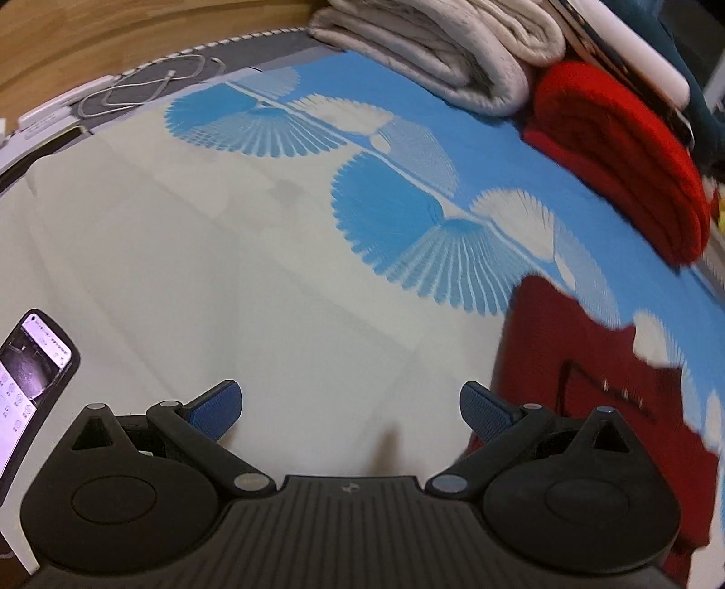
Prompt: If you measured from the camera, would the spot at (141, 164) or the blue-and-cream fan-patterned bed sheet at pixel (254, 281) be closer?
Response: blue-and-cream fan-patterned bed sheet at pixel (254, 281)

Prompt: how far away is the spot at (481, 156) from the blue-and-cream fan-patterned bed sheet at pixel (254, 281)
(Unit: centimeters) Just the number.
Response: 42.8

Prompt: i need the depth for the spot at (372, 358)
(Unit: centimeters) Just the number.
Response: 25.0

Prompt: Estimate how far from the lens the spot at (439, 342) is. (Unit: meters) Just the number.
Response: 0.272

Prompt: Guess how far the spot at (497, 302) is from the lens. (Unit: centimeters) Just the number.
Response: 31.4

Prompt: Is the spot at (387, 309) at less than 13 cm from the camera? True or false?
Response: false

